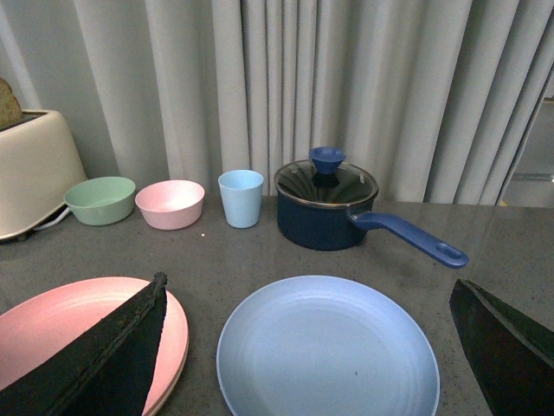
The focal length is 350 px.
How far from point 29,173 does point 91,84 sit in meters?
0.198

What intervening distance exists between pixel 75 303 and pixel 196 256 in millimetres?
175

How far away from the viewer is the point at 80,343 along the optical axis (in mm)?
72

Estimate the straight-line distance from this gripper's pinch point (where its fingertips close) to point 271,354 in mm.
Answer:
308

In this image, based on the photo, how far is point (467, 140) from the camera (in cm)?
62.2

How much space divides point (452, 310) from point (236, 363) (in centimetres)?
30.5

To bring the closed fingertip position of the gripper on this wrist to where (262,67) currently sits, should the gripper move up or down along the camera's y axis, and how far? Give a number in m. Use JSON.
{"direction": "up", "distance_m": 0.265}

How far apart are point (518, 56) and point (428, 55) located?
0.131m

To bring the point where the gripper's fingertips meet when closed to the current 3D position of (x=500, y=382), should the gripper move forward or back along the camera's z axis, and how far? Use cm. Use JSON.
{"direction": "back", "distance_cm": 1.9}

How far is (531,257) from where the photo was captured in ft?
1.794

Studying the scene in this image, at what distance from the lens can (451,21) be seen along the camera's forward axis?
20.23 inches

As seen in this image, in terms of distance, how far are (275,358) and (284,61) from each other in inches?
17.84

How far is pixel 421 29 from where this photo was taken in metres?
0.561

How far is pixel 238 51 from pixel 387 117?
11.56 inches

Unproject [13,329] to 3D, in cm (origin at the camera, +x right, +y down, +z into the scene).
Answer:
(-29.6, 13.2, 38.4)

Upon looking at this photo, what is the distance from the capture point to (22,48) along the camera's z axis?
0.590 metres

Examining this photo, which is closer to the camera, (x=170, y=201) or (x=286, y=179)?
(x=286, y=179)

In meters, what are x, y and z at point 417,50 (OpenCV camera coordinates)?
(0.239, -0.275, 0.582)

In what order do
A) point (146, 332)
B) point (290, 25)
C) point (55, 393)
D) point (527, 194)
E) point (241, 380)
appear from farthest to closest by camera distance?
point (527, 194)
point (290, 25)
point (241, 380)
point (146, 332)
point (55, 393)

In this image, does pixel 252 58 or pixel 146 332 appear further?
pixel 252 58

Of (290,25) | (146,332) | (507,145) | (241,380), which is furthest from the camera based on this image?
(507,145)

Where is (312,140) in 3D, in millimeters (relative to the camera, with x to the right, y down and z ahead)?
(66, -132, 641)

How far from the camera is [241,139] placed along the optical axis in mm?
647

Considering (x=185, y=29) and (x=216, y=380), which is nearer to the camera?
(x=216, y=380)

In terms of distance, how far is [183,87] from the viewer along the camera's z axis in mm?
610

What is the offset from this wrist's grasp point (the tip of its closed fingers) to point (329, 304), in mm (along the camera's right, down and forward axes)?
(59, 96, 342)

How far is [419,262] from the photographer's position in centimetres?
53.2
